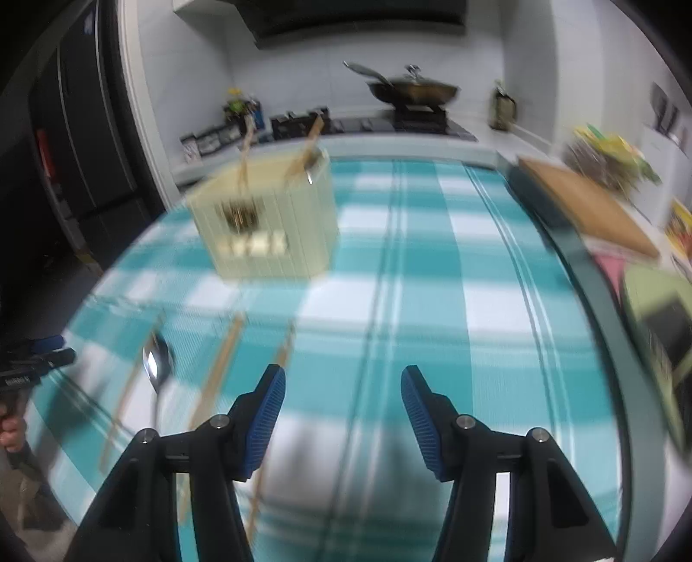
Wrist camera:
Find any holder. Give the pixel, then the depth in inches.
x=268, y=221, 10.1 in
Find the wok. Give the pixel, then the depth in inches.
x=415, y=90, 23.3 in
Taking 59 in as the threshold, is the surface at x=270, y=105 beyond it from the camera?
nope
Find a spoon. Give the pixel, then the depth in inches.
x=157, y=359, 9.2 in
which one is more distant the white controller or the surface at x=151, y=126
white controller not found
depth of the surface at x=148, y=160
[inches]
24.6
